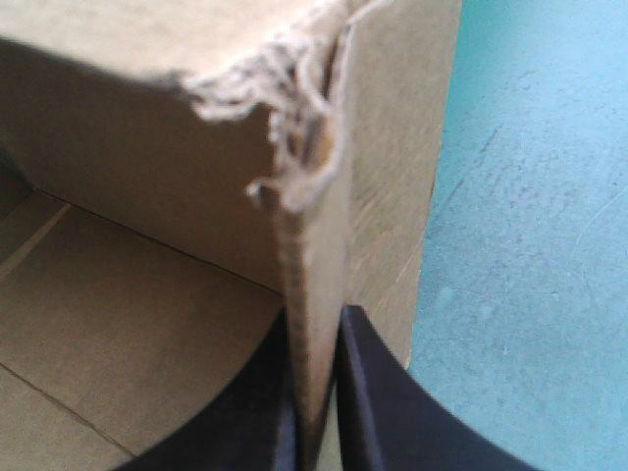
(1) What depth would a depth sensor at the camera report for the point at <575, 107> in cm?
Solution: Roughly 35.5 cm
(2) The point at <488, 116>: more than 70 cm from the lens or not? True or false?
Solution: False
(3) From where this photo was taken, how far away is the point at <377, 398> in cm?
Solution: Roughly 7.8 cm
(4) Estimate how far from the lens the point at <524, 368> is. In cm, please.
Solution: Roughly 23.4 cm
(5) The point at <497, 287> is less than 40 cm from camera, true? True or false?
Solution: True
